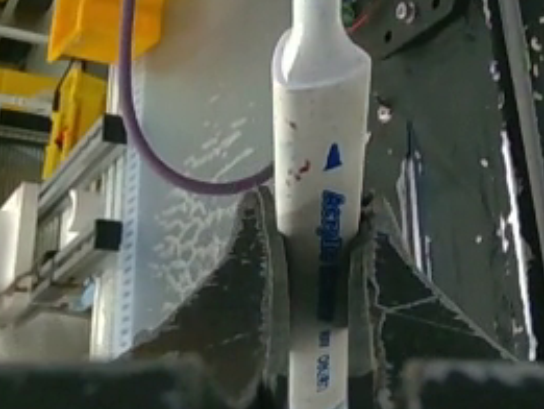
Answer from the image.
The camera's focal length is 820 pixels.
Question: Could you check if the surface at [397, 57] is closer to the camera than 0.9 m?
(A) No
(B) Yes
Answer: (B) Yes

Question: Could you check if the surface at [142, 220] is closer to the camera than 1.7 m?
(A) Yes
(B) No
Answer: (A) Yes

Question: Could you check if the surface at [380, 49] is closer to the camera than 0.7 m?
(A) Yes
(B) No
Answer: (A) Yes

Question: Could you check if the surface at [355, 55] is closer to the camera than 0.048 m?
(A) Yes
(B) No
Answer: (B) No

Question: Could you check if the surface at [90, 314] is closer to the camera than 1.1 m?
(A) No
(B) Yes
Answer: (B) Yes

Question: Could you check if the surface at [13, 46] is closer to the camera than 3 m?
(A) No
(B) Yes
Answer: (A) No

